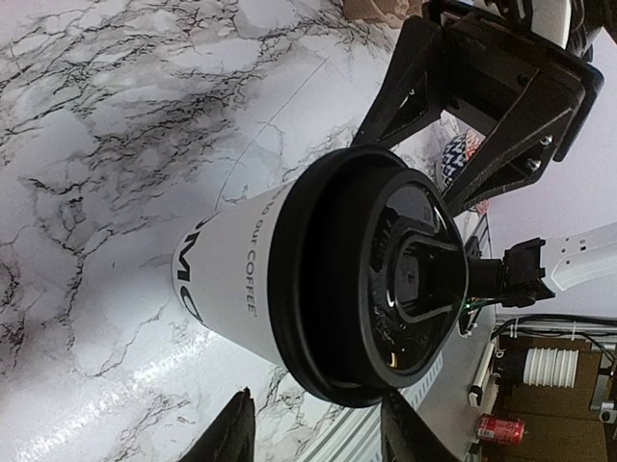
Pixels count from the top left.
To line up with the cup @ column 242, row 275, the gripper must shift left.
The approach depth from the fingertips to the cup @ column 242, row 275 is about 1.8 cm.
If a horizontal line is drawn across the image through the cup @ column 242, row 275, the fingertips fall below it.
